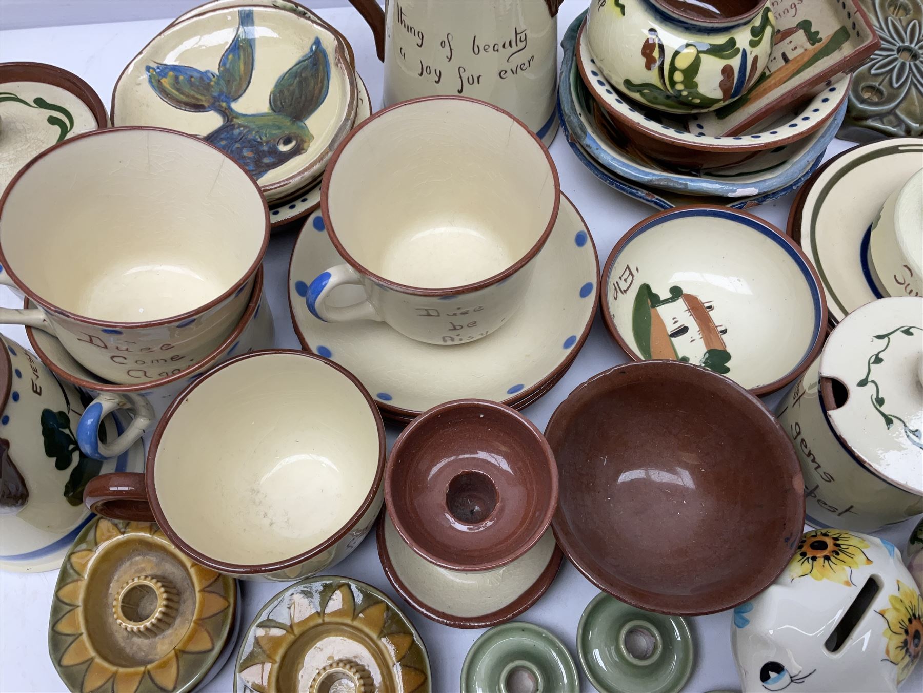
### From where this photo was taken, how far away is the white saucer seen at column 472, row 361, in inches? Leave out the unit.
19.3

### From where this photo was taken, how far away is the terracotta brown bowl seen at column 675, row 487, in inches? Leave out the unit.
19.4

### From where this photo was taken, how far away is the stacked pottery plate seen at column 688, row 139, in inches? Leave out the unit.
19.4

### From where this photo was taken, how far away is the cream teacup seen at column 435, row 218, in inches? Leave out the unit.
21.1

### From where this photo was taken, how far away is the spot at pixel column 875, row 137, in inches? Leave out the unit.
22.0

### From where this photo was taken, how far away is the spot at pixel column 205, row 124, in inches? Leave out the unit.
22.5

